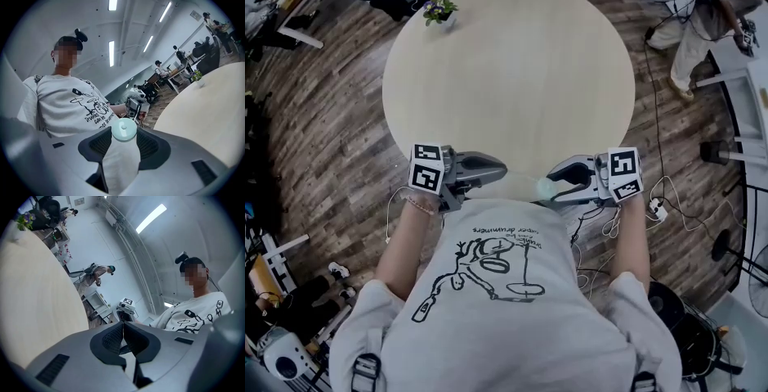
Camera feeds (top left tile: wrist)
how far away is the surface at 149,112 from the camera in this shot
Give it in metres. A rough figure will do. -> Maybe 2.7 m.
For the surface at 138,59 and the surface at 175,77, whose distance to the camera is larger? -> The farther one is the surface at 138,59.
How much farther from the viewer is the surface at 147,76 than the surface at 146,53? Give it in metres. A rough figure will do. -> It's 1.8 m deeper.
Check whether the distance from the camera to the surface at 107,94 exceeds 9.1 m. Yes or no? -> No.
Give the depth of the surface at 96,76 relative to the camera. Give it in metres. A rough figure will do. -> It's roughly 3.6 m from the lens.
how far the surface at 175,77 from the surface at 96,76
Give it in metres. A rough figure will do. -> I get 5.8 m.
